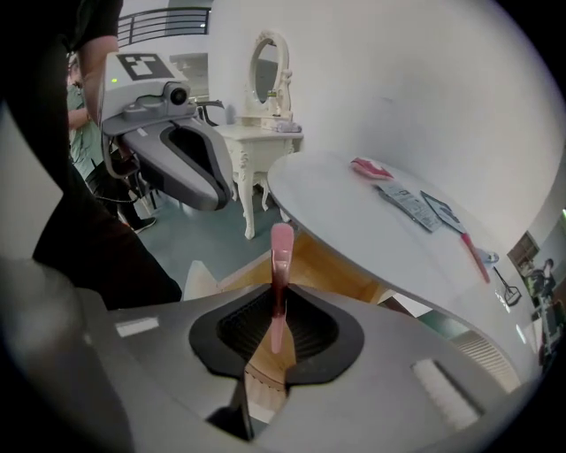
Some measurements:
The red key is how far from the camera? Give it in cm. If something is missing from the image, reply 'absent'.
absent
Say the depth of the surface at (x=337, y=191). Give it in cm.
Around 22.6 centimeters
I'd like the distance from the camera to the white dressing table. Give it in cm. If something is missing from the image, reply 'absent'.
Around 69.4 centimeters
